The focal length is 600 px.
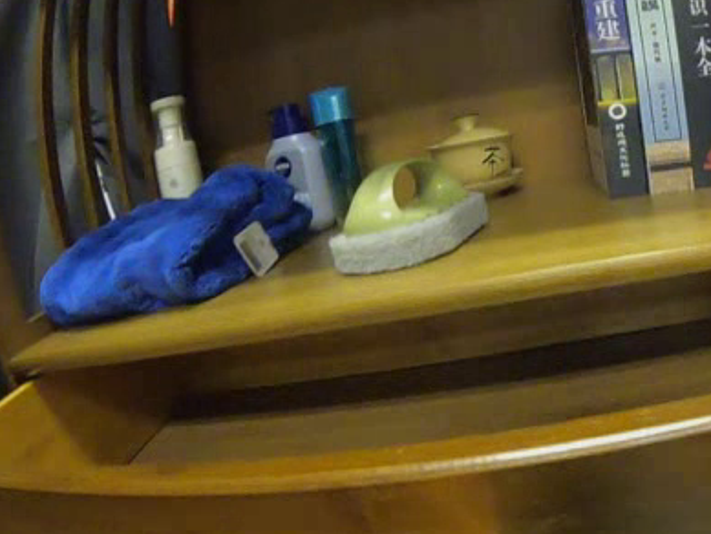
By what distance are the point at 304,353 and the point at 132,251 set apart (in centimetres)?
19.3

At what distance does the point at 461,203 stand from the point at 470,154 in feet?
0.546

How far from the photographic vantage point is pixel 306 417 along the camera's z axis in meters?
0.460

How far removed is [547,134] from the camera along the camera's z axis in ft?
1.982

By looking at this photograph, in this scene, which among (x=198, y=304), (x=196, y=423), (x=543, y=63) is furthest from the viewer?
(x=543, y=63)

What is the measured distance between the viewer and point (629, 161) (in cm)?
40.8

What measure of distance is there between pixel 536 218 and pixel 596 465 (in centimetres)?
32.2

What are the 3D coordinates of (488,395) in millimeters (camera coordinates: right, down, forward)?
(90, 103, 403)

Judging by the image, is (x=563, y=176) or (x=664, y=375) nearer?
(x=664, y=375)

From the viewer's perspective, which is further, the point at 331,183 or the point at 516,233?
the point at 331,183

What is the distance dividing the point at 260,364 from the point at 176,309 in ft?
0.527

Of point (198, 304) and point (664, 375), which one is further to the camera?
point (198, 304)

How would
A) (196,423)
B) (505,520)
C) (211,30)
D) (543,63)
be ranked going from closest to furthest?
1. (505,520)
2. (196,423)
3. (543,63)
4. (211,30)

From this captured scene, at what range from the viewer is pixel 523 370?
0.426 m

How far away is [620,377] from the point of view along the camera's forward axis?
0.368 metres

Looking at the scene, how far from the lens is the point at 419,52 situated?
62.0 centimetres

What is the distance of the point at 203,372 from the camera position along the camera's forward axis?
1.870 feet

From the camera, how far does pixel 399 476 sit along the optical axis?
0.131m

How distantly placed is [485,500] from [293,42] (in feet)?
2.124

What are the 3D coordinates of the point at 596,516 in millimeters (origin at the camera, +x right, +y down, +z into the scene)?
(51, 68, 120)

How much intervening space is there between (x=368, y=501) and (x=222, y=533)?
52 millimetres

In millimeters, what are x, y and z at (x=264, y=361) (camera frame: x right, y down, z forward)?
(-88, 93, 542)

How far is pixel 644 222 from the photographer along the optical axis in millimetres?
318
